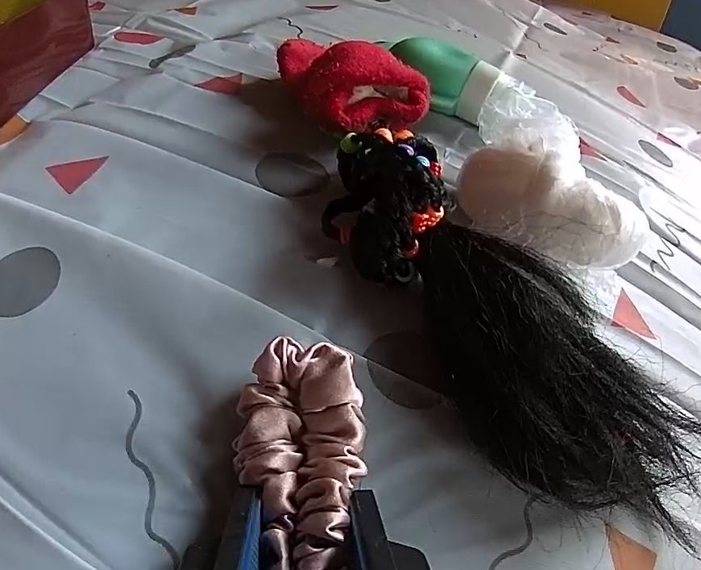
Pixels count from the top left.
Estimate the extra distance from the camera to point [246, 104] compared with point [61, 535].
about 0.137 m

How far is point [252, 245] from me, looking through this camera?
about 0.170 m

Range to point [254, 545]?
about 0.090 m

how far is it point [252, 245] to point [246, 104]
about 0.101 m

